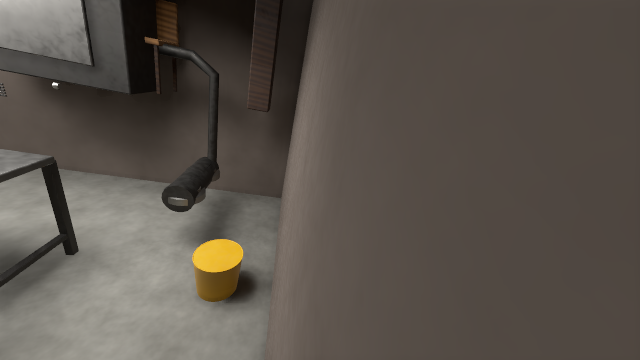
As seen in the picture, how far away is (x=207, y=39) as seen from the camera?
102.12 inches

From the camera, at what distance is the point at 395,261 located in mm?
155

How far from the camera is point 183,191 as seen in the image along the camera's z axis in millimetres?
1982

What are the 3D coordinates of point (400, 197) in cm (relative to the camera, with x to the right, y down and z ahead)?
(5.5, 1.2, 16.1)

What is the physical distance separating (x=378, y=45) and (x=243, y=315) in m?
2.026

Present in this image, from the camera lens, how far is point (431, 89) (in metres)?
0.144

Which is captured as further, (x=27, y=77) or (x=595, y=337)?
(x=27, y=77)

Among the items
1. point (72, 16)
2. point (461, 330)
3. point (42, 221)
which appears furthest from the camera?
point (42, 221)

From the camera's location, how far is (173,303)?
174.5 cm

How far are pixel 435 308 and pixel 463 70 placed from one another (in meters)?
0.120

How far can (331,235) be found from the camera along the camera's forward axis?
0.326m

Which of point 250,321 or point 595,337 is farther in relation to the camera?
point 250,321

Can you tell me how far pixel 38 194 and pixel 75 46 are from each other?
70.87 inches

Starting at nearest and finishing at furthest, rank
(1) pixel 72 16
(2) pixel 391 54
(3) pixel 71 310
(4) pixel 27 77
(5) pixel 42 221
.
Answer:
(2) pixel 391 54 < (3) pixel 71 310 < (1) pixel 72 16 < (5) pixel 42 221 < (4) pixel 27 77

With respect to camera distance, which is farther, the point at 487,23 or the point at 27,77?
the point at 27,77

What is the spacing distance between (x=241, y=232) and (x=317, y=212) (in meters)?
2.398

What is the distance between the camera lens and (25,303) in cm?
154.3

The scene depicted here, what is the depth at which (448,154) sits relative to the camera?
121mm

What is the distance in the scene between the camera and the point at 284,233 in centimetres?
141.1

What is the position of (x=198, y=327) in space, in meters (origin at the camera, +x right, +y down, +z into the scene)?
(-0.848, 1.029, 1.629)

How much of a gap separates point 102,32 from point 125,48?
0.541ft

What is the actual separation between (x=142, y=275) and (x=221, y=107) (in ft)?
6.447

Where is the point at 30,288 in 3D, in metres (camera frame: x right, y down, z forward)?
(-2.025, 0.759, 1.634)
